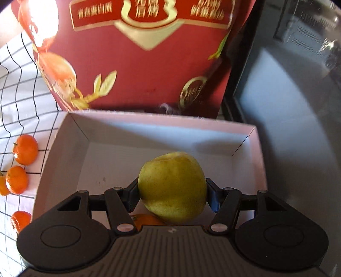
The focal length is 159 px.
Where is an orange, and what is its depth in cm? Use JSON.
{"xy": [147, 220], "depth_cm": 10.0}
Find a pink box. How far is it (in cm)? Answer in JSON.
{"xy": [258, 161], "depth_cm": 12.6}
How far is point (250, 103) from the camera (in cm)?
16.5
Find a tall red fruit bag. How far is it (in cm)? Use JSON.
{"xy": [136, 57], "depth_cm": 10.7}
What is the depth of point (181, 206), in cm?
9.8
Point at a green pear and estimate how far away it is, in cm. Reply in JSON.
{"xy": [172, 187], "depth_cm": 9.9}
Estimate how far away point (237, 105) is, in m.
0.187
